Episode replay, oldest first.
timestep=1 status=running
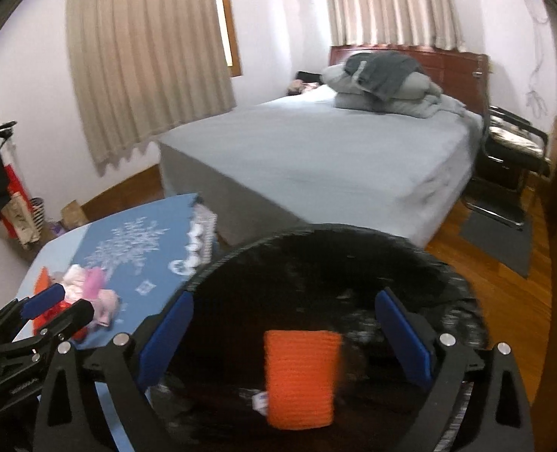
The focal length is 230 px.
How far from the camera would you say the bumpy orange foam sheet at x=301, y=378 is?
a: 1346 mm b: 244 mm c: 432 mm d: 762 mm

b: 244 mm

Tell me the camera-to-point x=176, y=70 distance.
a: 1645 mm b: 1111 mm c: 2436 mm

a: 1645 mm

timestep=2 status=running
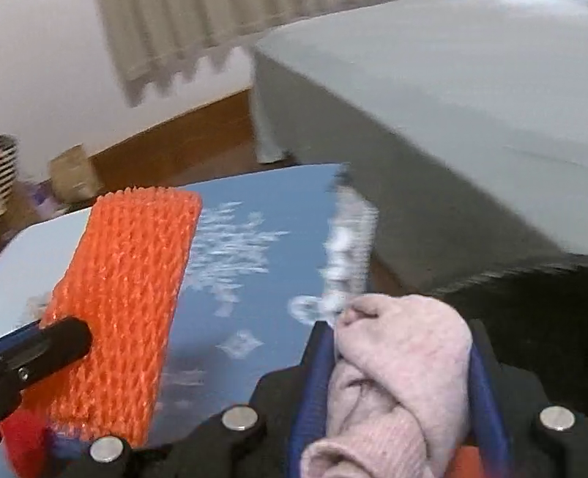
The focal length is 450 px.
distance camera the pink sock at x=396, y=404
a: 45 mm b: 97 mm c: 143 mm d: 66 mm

b: 97 mm

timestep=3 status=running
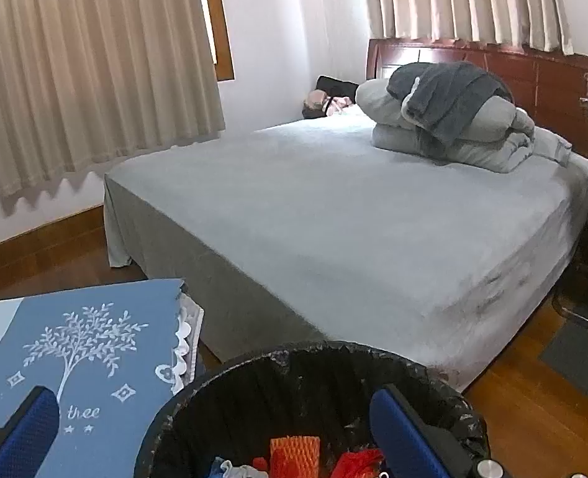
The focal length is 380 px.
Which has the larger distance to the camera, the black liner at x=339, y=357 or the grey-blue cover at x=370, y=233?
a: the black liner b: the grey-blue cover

b: the grey-blue cover

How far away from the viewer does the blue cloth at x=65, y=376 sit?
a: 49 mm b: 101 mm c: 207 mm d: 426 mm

d: 426 mm

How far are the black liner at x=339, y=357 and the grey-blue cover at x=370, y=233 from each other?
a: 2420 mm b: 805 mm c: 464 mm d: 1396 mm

c: 464 mm

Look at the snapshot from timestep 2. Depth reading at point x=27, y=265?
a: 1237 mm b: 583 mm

b: 583 mm

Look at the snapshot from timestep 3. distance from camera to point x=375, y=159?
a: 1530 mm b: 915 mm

a: 1530 mm

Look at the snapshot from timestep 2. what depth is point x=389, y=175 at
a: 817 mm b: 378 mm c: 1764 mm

a: 817 mm

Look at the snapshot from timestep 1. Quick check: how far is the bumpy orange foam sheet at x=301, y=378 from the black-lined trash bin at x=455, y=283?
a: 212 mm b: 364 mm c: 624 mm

a: 212 mm

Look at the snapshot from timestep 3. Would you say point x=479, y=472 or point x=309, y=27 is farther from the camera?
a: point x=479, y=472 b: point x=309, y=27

b: point x=309, y=27

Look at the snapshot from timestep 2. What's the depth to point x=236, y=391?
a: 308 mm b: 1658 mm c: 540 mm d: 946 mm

a: 308 mm

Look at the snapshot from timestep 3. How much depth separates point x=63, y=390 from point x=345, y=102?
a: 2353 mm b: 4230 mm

a: 2353 mm

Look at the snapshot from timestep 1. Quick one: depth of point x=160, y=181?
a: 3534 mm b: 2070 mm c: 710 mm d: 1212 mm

b: 2070 mm

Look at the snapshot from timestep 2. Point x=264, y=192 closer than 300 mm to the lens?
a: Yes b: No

b: No

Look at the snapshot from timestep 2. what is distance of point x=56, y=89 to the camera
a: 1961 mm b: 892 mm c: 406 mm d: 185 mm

a: 1961 mm

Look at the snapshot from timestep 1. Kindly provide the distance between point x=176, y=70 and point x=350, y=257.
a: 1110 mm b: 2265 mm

b: 2265 mm

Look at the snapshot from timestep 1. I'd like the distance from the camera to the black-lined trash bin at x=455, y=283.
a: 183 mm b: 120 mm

a: 183 mm

